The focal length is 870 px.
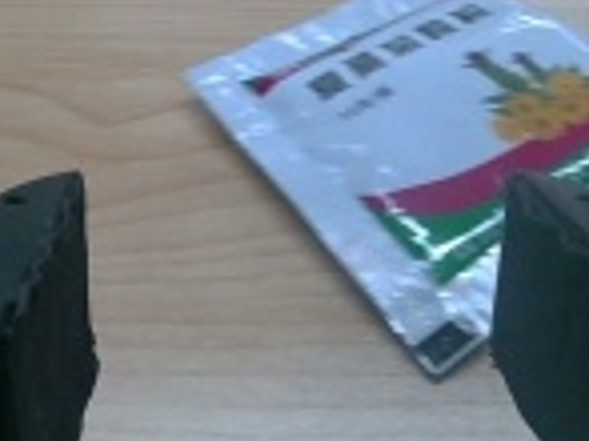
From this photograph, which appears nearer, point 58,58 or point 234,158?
point 234,158

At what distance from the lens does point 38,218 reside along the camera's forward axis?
0.285ft

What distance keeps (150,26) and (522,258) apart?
0.139 meters

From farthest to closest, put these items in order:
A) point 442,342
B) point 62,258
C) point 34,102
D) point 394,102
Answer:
point 34,102, point 394,102, point 442,342, point 62,258

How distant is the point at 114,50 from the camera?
20.7cm

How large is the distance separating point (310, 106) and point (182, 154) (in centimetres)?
2.9

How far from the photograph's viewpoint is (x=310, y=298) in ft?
0.528

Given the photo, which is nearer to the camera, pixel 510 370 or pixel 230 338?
pixel 510 370

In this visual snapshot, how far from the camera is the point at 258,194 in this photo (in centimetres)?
17.7

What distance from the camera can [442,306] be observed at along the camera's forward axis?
0.500ft

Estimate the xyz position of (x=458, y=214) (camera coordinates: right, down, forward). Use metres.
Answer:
(0.029, -0.001, 0.161)

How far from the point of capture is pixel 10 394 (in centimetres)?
7.0

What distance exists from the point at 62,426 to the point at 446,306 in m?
0.084

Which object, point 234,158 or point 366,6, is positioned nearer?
point 234,158

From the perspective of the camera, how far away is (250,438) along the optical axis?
0.478ft

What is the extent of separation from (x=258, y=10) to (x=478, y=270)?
0.092 metres

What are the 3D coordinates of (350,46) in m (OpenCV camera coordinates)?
(0.012, -0.038, 0.190)

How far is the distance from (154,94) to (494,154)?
7.8 centimetres

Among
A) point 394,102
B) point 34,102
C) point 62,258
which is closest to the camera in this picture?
point 62,258

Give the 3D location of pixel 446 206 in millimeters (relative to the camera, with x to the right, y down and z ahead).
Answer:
(27, -3, 161)

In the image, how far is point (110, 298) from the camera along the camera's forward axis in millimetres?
165

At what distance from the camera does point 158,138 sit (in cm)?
18.9

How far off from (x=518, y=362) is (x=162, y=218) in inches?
3.63
